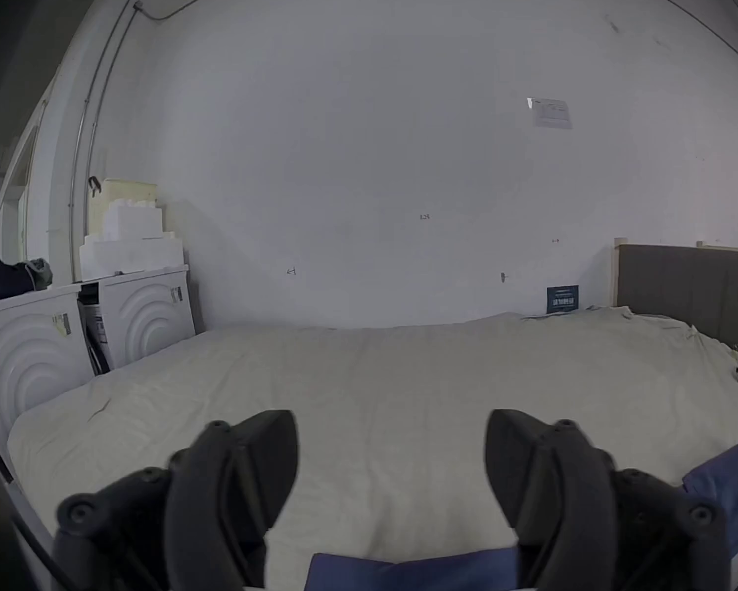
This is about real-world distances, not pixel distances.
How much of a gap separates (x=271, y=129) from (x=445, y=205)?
3.124ft

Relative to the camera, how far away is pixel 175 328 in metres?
1.199

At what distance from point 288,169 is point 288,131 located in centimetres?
20.2

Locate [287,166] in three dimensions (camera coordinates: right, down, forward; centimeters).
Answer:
(-40.6, -62.1, 123.7)

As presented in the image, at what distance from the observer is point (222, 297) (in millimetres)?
1420

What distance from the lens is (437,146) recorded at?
3.620 ft

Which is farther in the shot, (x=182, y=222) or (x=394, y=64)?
(x=182, y=222)

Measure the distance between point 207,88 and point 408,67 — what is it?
1223 millimetres

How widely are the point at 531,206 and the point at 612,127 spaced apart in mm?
722

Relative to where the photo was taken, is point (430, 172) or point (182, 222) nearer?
point (430, 172)

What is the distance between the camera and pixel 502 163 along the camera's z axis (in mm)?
1063

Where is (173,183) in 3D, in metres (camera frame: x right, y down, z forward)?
(-1.213, -0.668, 1.373)

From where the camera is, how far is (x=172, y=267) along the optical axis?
4.083 feet

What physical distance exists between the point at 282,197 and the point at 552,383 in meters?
1.306

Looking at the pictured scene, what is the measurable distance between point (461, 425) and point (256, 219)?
1.281 meters

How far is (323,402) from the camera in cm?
59.4

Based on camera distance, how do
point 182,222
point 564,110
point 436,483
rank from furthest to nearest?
point 182,222, point 564,110, point 436,483

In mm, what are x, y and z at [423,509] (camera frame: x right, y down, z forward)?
(66, 284, 296)

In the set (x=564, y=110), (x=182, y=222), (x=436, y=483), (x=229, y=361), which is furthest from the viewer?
(x=182, y=222)

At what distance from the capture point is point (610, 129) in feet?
2.941

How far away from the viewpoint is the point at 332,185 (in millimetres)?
1217

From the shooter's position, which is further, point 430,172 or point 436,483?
point 430,172

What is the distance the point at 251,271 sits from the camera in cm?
136.1
